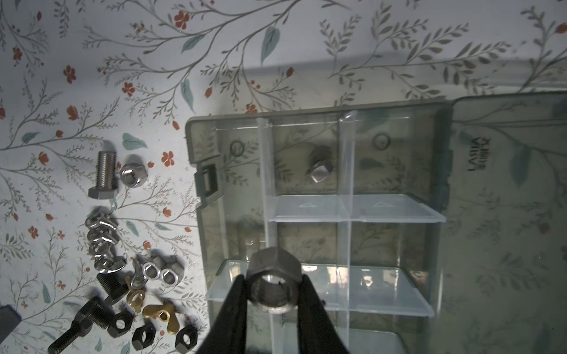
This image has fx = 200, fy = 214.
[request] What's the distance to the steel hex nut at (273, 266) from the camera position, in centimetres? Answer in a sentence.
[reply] The depth of the steel hex nut at (273, 266) is 9 cm.
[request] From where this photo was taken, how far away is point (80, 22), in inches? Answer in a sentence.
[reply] In this image, the depth of point (80, 22) is roughly 8 in.
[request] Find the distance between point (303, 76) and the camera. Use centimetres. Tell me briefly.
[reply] In camera coordinates, point (303, 76) has a depth of 19 cm.
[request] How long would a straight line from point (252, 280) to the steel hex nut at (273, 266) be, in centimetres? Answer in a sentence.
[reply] In the real scene, point (252, 280) and the steel hex nut at (273, 266) are separated by 1 cm, point to point.
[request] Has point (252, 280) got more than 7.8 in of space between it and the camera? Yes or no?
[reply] no
